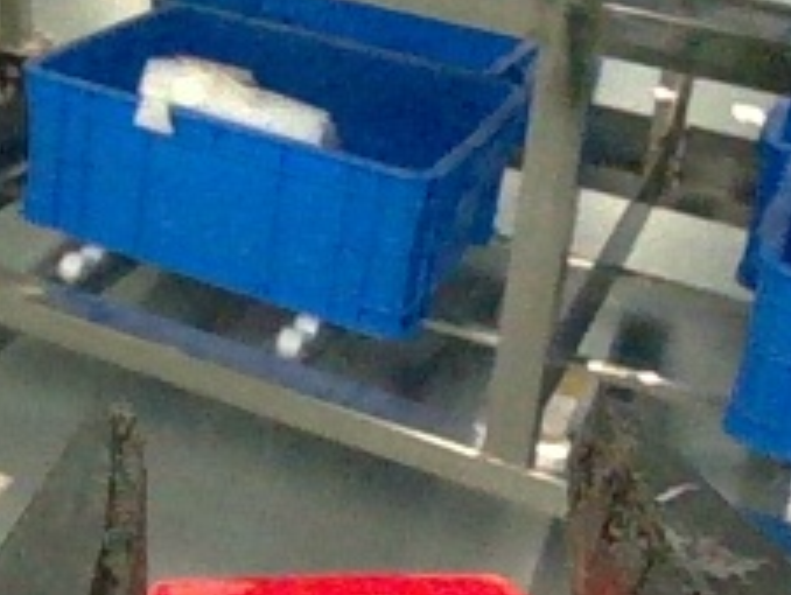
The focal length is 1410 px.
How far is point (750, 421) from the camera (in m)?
1.173
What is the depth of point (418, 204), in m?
1.224
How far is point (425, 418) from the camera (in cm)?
119.5
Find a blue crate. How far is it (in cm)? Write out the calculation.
Location: (344, 232)
Endpoints: (28, 112), (485, 217)
Span in the image = √((485 - 28)² + (217 - 112)²) = 469 px
Real span ≈ 45.4 cm
Depth = focal length × real span / span in the image = 1410 × 45.4 / 469 = 136.5 cm
